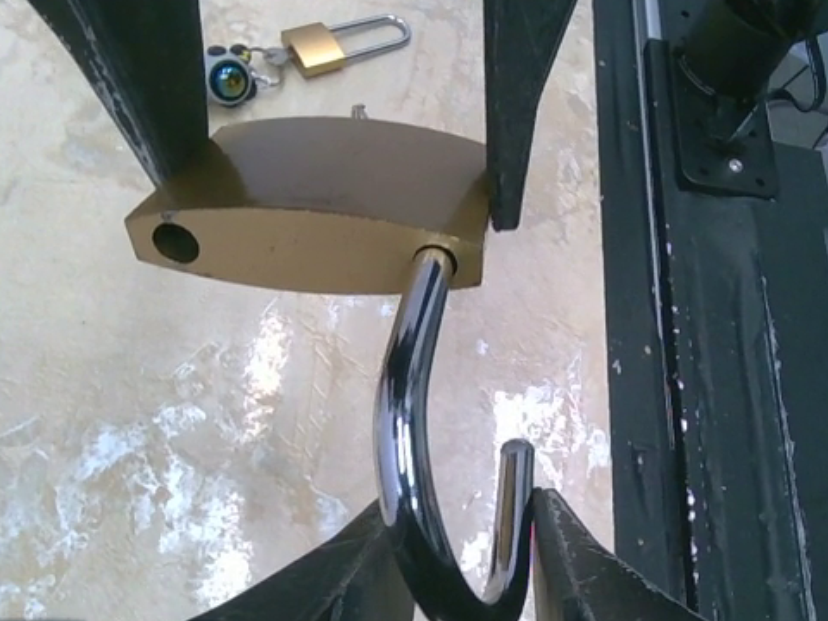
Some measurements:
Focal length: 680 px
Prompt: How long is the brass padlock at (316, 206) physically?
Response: 65 mm

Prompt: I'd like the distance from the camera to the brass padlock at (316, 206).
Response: 123 mm

